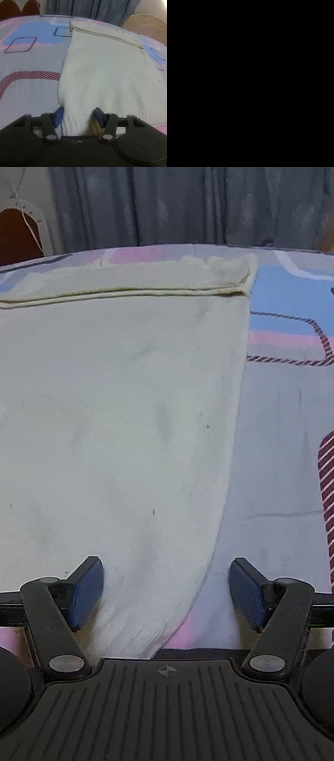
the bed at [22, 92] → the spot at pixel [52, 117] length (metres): 0.093
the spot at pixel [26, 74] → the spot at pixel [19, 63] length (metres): 0.052
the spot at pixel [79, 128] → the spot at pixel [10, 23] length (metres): 0.661
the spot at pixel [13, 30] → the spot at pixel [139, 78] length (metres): 0.552
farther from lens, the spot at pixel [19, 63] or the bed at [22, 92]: spot at pixel [19, 63]
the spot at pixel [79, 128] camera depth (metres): 0.136
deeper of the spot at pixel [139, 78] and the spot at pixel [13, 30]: spot at pixel [13, 30]
